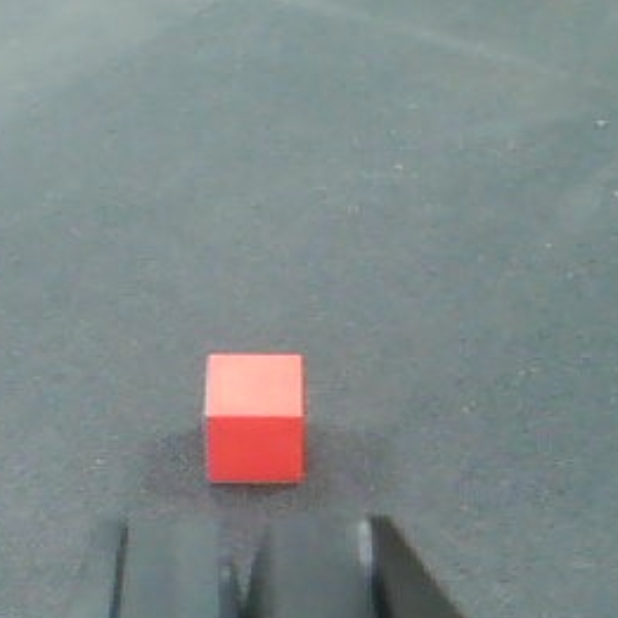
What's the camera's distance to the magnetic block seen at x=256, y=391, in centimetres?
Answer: 41.7 cm
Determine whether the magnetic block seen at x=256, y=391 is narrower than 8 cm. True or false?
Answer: true
